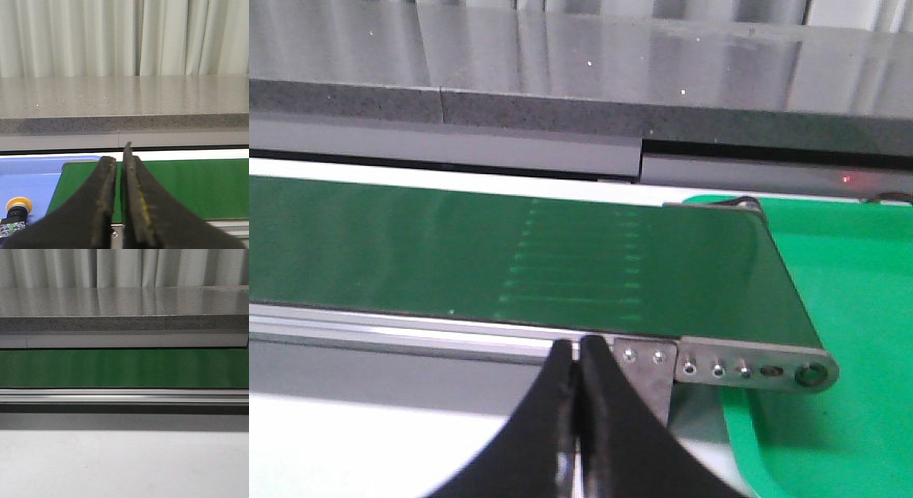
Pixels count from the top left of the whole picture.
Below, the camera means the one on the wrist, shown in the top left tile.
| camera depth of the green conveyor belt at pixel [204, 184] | 15.0 inches |
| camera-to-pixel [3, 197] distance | 18.3 inches |
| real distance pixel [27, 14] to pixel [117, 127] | 28.3 inches |
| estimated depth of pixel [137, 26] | 41.8 inches |
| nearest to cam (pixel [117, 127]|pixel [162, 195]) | pixel [162, 195] |
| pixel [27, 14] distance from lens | 40.2 inches |
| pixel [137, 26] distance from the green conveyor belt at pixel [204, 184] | 33.4 inches |
